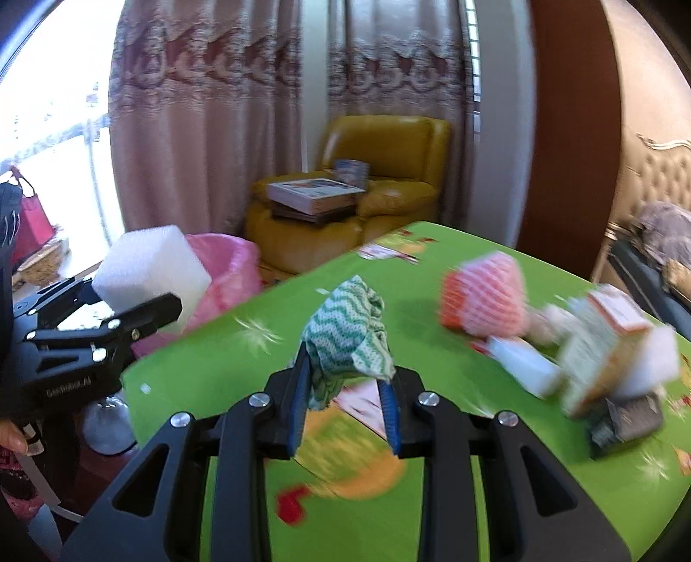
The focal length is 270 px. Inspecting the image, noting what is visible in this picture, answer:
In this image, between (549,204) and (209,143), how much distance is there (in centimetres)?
143.6

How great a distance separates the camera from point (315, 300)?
0.316m

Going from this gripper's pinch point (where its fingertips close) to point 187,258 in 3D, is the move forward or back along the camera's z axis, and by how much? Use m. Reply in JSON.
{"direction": "forward", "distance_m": 0.024}

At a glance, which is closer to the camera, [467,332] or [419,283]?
[467,332]

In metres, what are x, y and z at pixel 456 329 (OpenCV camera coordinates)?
(0.117, 0.047, 0.262)

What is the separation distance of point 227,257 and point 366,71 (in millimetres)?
1863

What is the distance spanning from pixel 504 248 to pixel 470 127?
1.334 meters

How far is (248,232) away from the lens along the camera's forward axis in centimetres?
134.6

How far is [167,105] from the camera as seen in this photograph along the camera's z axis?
2.552 ft

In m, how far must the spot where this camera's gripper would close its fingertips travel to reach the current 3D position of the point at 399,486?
0.101

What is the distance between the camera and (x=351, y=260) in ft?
1.319

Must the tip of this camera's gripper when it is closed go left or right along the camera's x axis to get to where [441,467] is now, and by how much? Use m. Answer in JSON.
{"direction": "right", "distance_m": 0.021}

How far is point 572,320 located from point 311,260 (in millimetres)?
1000

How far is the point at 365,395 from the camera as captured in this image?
0.202 m

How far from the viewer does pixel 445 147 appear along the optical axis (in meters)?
1.334

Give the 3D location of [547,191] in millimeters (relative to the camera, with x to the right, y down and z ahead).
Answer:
(528, -243, 516)

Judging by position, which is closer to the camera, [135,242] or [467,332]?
[135,242]

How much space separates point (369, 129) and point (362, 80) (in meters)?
0.570

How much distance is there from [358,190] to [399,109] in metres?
0.825

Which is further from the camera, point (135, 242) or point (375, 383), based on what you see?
point (375, 383)

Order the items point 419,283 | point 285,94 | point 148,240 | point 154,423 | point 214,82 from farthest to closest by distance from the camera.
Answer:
point 285,94 → point 214,82 → point 419,283 → point 154,423 → point 148,240

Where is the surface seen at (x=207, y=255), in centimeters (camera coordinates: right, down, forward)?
(-25.7, -5.4, 44.9)

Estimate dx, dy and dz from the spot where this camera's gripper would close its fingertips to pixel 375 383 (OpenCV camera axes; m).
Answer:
(0.024, 0.047, 0.083)

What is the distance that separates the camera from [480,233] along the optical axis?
4.791 feet

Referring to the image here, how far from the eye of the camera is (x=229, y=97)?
104.1 cm

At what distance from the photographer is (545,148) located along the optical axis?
0.468 meters

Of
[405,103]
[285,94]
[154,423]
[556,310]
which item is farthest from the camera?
[405,103]
